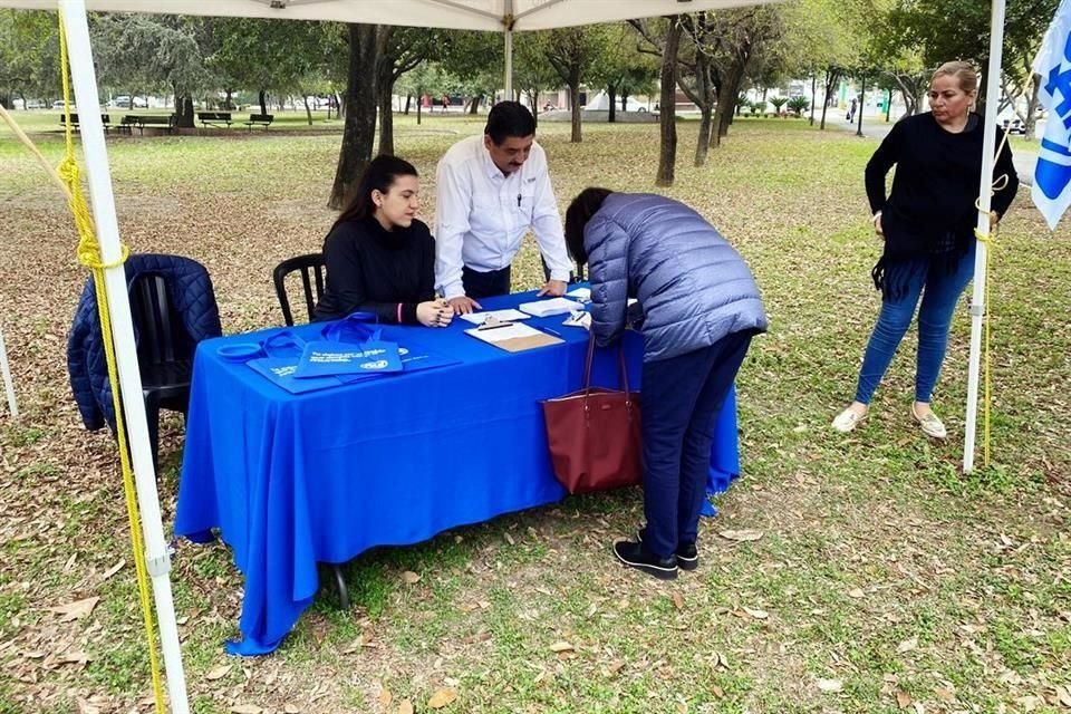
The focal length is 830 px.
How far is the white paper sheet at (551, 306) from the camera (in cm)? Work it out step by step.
Opposite edges: (520, 311), (582, 303)
True span ≈ 27.6 cm
Span in pixels = √((582 - 520)² + (311 - 303)²) = 63 px
Depth = focal length · true span / span in pixels = 830 · 27.6 / 63 = 363.6 cm
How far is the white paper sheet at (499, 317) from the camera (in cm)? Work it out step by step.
Opposite edges: (461, 319), (525, 314)
True span ≈ 27.0 cm
Span in pixels = √((525 - 461)² + (319 - 314)²) = 64 px
Depth = focal length · true span / span in pixels = 830 · 27.0 / 64 = 350.2 cm
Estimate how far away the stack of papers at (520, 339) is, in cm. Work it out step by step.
Opposite edges: (465, 330), (563, 341)
True span ≈ 38.1 cm
Span in pixels = √((563 - 465)² + (341 - 330)²) = 99 px
Depth = focal length · true span / span in pixels = 830 · 38.1 / 99 = 319.4 cm
